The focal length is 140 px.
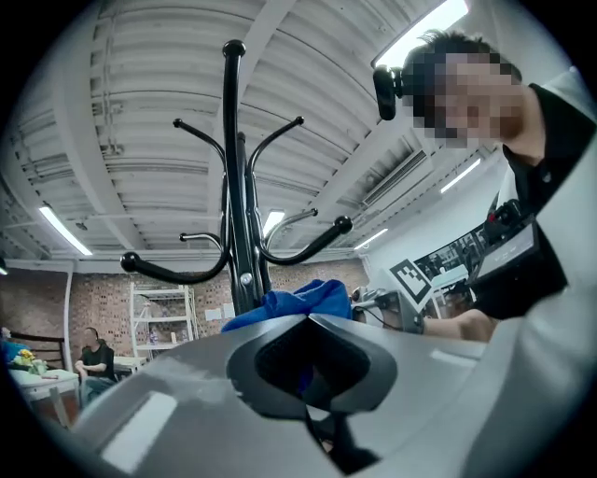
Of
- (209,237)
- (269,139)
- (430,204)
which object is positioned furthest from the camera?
(430,204)

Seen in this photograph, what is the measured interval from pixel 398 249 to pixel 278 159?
459.2 centimetres

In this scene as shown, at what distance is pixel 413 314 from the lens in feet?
0.393

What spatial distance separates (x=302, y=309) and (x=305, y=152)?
1.975 metres

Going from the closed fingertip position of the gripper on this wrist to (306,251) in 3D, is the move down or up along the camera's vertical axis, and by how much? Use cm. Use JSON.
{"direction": "up", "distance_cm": 4.6}

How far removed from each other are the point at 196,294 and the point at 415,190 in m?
5.781

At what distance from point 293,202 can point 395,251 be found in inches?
156.60

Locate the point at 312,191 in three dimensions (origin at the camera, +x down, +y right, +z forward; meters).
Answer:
(-0.915, 0.140, 2.369)

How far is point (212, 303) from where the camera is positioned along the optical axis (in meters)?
2.430

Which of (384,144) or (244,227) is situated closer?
(244,227)

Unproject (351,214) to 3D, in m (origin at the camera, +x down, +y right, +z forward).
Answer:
(-0.750, 1.172, 3.377)

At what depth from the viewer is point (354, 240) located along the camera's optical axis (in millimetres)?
4605

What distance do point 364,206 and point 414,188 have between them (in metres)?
1.185

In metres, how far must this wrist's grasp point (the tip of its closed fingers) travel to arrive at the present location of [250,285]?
0.073

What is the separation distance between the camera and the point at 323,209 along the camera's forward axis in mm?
2421

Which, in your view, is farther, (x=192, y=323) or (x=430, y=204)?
(x=430, y=204)

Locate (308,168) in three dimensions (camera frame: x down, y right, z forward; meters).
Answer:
(-1.097, 0.062, 1.897)

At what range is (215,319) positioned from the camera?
7.594ft

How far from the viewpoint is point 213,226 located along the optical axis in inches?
79.27

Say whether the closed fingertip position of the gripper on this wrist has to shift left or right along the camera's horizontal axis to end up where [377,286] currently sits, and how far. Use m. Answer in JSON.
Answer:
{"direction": "right", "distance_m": 0.088}

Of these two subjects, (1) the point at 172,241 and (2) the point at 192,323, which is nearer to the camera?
(2) the point at 192,323

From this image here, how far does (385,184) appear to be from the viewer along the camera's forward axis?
225.9 cm

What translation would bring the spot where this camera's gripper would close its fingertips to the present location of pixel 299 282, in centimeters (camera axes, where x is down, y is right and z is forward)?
(97.1, -11.7, 362.8)

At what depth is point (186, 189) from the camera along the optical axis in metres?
1.520

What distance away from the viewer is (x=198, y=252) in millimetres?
2313

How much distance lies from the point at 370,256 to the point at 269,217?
4616 mm

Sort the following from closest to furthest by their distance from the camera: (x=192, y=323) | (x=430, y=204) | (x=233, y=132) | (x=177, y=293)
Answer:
(x=233, y=132)
(x=177, y=293)
(x=192, y=323)
(x=430, y=204)
